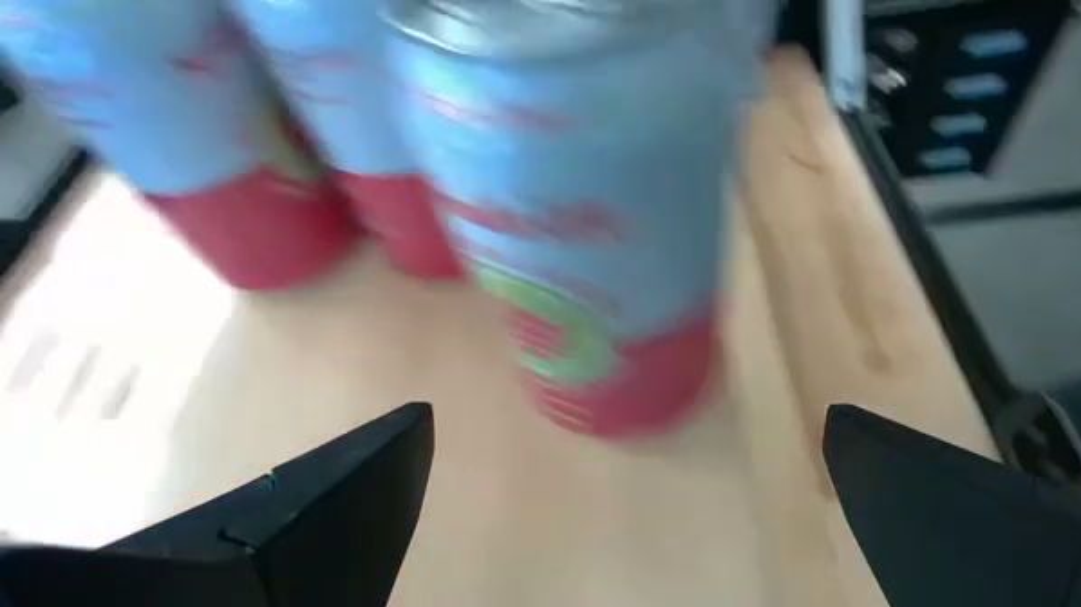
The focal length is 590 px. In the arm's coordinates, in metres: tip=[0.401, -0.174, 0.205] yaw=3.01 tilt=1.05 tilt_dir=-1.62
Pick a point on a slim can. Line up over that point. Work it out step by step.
Slim can: at (315, 35)
Going straight down, the gripper lands at: (655, 549)
Offset right in the picture ~ -0.070 m
Offset up in the picture ~ 0.093 m
Picture right, in the arm's axes = (cos(yaw), sin(yaw)) = (cos(3.01), sin(3.01)) = (-0.991, 0.131)
Picture up, in the arm's axes = (-sin(yaw), cos(yaw)) = (-0.131, -0.991)
Move = offset right * picture right + offset up * picture up = -0.070 * (-0.991, 0.131) + 0.093 * (-0.131, -0.991) = (0.057, -0.101) m
Goal = tip + move = (0.401, -0.174) + (0.057, -0.101) = (0.458, -0.275) m
Length of the move = sqrt(0.057**2 + (-0.101)**2) = 0.116 m
Lined up before moving (within 0.02 m)? 0.116 >= 0.02, so no
